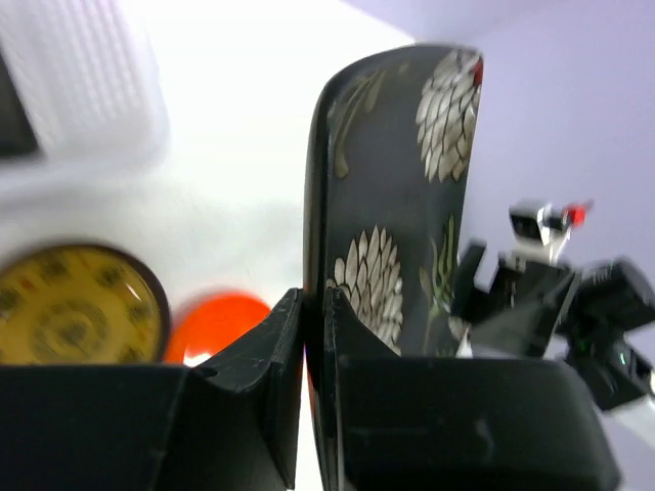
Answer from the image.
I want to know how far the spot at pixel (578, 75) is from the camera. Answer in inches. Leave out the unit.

28.4

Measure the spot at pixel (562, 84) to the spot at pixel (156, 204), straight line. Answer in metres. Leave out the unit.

0.748

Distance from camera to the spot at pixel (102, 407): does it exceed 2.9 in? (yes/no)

No

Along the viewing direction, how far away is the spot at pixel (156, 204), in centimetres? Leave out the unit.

38.7

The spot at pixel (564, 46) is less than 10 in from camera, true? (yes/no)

No

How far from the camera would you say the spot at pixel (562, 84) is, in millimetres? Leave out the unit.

740

